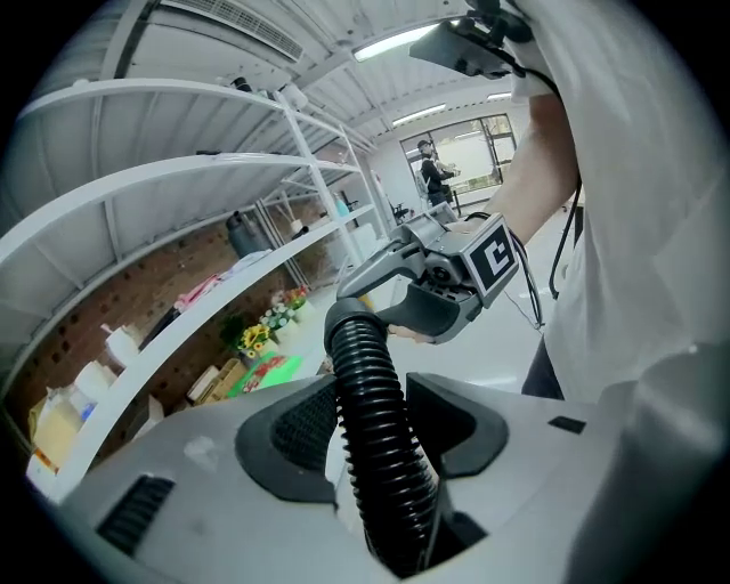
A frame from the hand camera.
Is the surface at x=361, y=175 in front of the black ribbed vacuum hose @ x=376, y=446, as seen from the camera? Answer yes or no. -> no
Which one's nearer, the surface at x=294, y=245 or the surface at x=380, y=441? -> surface at x=380, y=441
Please tell me the depth of the surface at x=408, y=191 as seen from the camera. (in centimetres) A rough figure will do. Just the number. -> 479
Tell me how far into the scene the surface at x=418, y=237 sits, measured from the camera. (in centimetres) A rough figure will do. Just the number. -> 17
